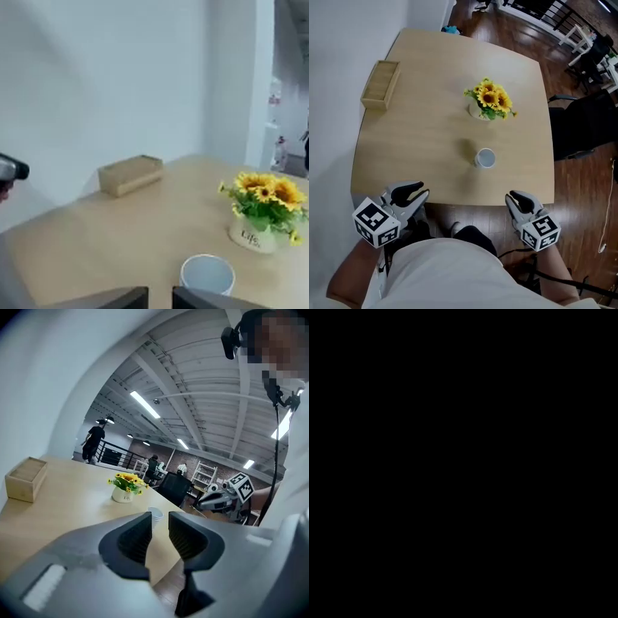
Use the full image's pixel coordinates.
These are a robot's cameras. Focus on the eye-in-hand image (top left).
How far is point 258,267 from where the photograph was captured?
1.140 ft

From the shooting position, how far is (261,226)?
343 millimetres

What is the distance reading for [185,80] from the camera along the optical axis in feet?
3.388

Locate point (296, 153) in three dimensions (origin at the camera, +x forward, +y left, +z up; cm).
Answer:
(384.3, -304.2, 11.7)

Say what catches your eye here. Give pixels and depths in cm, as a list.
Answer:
- cup [207, 274]: 27.1 cm

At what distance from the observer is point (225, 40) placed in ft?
3.795

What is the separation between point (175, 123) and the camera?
103.3cm

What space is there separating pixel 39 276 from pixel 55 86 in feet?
1.678

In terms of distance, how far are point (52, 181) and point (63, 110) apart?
223mm

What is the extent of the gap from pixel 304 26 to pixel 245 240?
475.1 cm

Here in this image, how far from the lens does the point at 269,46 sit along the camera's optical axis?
4.225 feet

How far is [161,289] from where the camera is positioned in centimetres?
31.4

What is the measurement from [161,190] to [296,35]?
4677mm

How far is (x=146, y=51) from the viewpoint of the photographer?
811 mm

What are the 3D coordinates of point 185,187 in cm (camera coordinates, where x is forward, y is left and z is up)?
(72.8, -11.3, -12.1)

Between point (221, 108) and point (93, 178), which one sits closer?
point (93, 178)

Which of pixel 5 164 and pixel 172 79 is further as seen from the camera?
pixel 172 79

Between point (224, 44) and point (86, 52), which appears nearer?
point (86, 52)
